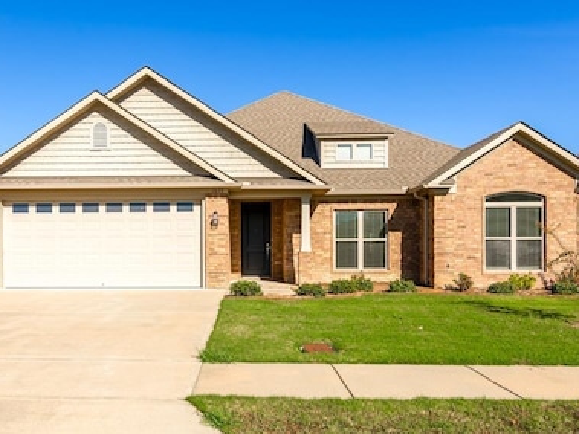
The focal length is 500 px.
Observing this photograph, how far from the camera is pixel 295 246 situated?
1749cm

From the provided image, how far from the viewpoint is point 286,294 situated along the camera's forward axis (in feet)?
48.3

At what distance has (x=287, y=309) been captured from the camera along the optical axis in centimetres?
1165

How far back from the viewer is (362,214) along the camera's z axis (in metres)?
18.0

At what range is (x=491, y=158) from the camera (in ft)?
54.6

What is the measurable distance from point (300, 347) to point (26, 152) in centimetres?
1210

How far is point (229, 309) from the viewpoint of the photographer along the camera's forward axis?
456 inches

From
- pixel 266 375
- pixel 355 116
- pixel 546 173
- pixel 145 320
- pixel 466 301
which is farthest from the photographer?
pixel 355 116

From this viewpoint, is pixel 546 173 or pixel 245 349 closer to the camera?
pixel 245 349

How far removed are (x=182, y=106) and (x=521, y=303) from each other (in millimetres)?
11836

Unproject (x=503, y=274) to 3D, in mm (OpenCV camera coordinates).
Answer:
(6597, 1831, 16670)

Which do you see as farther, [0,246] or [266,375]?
[0,246]

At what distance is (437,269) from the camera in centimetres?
1636

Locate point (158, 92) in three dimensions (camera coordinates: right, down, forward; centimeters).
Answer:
(-458, -431, 1739)

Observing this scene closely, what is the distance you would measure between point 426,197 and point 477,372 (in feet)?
35.5

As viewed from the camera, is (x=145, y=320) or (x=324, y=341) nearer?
(x=324, y=341)

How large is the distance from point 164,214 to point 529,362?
11.2 meters

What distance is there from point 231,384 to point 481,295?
11191mm

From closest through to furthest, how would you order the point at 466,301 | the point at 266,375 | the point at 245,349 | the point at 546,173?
the point at 266,375, the point at 245,349, the point at 466,301, the point at 546,173

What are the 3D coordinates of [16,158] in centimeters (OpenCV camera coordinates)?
(-867, -188, 1522)

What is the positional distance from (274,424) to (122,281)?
11733mm

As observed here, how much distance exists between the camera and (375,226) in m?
18.0

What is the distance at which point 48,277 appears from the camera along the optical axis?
49.1 ft
